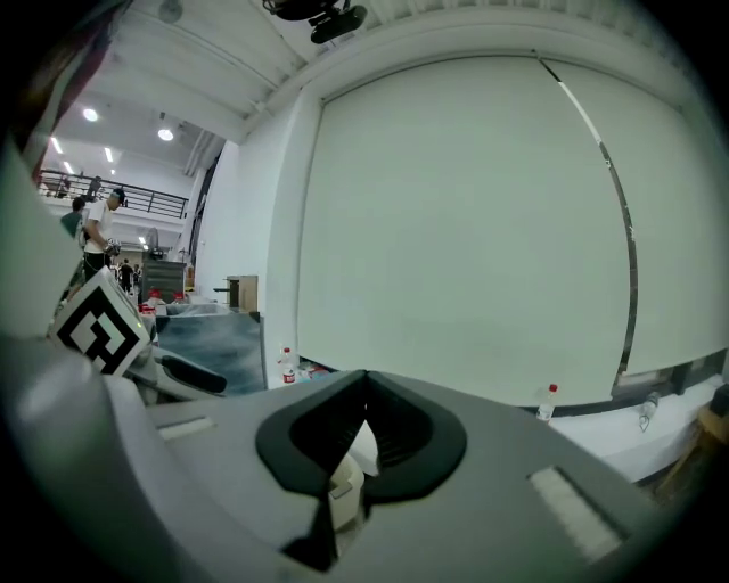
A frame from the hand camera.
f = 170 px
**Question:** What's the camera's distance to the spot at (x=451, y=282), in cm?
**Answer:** 61.8 centimetres

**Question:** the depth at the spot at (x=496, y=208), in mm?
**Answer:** 533 millimetres

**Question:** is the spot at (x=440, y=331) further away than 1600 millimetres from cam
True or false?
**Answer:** false

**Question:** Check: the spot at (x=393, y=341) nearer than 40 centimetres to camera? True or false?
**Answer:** false

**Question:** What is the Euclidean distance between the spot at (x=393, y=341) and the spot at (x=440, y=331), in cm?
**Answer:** 20.3 centimetres

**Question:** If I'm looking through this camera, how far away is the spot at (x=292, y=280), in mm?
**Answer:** 1009 millimetres

